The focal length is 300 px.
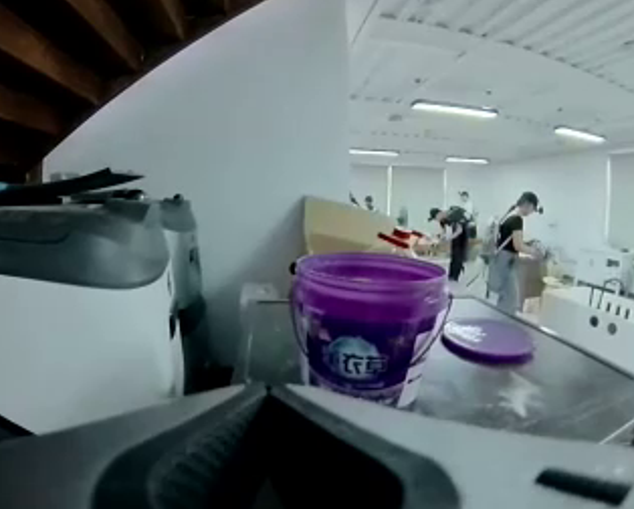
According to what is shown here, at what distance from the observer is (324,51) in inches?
58.30

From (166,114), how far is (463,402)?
1637 mm

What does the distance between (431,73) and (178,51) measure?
283.5 centimetres

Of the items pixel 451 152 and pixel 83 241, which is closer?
pixel 83 241

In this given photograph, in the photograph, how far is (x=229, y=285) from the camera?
1.59 meters

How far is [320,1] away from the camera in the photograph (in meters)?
1.41

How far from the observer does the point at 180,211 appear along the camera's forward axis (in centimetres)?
107.2

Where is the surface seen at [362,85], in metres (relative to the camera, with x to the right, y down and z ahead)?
(0.609, -2.067, 3.461)

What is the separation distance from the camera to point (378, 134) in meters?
4.56

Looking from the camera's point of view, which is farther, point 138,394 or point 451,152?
point 451,152

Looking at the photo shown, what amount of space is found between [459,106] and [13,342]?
4.19 meters

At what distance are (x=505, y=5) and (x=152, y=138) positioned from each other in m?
2.65

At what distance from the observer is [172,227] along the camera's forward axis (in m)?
1.00

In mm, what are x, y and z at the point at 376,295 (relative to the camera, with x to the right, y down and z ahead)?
(51, 36, 262)

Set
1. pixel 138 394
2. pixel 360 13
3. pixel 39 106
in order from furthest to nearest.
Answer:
pixel 360 13 > pixel 39 106 > pixel 138 394

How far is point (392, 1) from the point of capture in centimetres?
183.2

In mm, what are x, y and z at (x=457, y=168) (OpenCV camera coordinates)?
(2565, -1510, 5247)

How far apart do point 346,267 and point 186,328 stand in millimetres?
841

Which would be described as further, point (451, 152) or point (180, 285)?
point (451, 152)

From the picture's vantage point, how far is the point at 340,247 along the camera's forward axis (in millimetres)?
1478

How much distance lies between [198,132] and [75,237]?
1.29 meters

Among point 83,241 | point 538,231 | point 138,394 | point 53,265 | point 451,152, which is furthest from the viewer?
point 538,231

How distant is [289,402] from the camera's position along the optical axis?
9.7 centimetres
